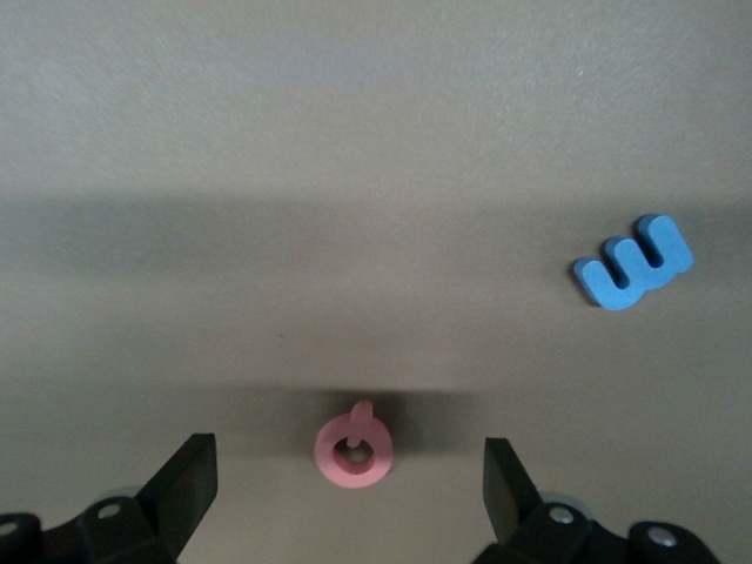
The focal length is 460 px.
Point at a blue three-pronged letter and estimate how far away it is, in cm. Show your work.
Position in the image: (635, 264)
Edges: (587, 293), (681, 233)
Size in pixels = √((681 − 587)² + (293 − 233)²) = 112 px
Physical size ≈ 3.8 cm
Distance = focal length × physical size ÷ size in pixels = 460 × 3.8 ÷ 112 = 15.6 cm
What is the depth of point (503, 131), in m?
0.162
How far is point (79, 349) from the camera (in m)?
0.188
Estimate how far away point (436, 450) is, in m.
0.200
